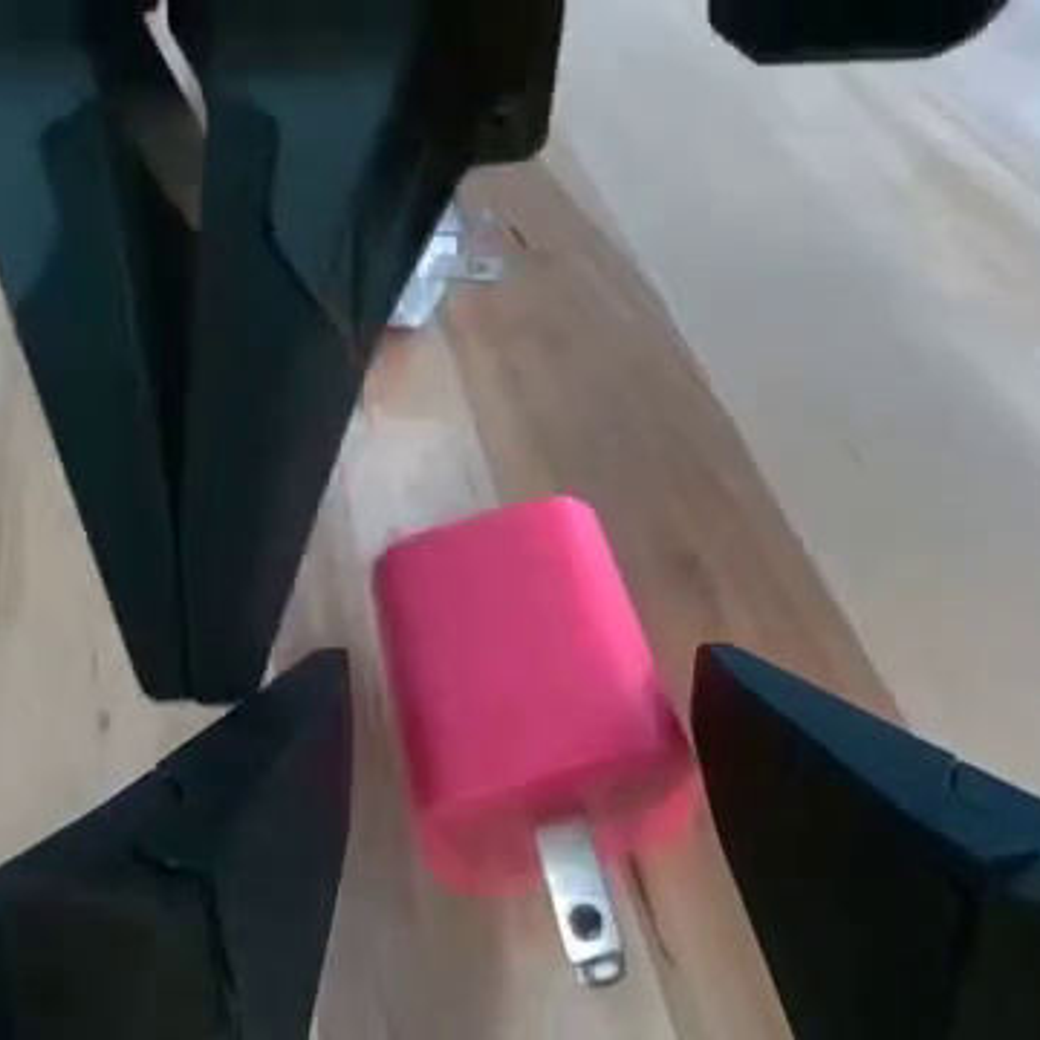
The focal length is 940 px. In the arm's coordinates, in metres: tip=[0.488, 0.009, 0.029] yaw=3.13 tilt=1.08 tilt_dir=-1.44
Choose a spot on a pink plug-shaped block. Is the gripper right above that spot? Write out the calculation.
Pink plug-shaped block: pixel (518, 680)
Where the gripper would land: (542, 678)
Error right in the picture ≈ -0.003 m
Error up in the picture ≈ -0.002 m
Picture right, in the arm's axes = (cos(yaw), sin(yaw)) = (cos(3.13), sin(3.13)) = (-1.000, 0.012)
Picture up, in the arm's axes = (-sin(yaw), cos(yaw)) = (-0.012, -1.000)
Move = error right * picture right + error up * picture up = -0.003 * (-1.000, 0.012) + (-0.002) * (-0.012, -1.000) = (0.003, 0.002) m
Target = tip + move = (0.488, 0.009) + (0.003, 0.002) = (0.491, 0.011) m
Distance to move = sqrt(0.003^2 + 0.002^2) = 0.004 m
Lined up (within 0.02 m)? 0.004 < 0.02, so yes
